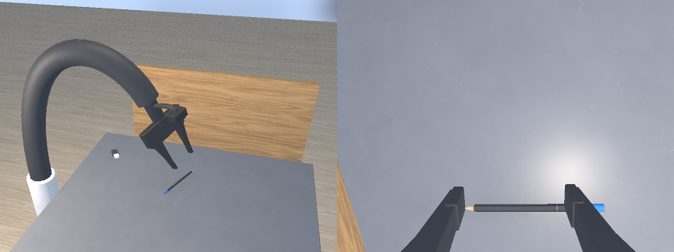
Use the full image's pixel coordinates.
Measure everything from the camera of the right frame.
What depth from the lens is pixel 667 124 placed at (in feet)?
0.795

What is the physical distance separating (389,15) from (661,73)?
1.134 feet

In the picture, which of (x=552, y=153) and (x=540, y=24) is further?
(x=540, y=24)

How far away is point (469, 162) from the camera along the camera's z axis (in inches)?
11.61

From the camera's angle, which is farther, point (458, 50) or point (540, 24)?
point (458, 50)

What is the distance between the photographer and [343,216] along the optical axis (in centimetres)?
66.1

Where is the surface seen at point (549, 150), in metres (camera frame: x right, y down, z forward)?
(0.047, 0.026, 0.271)

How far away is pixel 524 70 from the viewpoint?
0.292 meters

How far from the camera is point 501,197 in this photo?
27.8cm

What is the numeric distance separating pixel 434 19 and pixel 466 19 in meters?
0.044

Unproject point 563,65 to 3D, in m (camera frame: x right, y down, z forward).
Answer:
(0.064, -0.067, 0.280)

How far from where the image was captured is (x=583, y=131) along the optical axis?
264 mm

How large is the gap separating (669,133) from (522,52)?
0.574 ft

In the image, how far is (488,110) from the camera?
0.297 meters

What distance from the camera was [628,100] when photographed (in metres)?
0.256

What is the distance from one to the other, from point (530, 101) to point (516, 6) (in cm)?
11.7
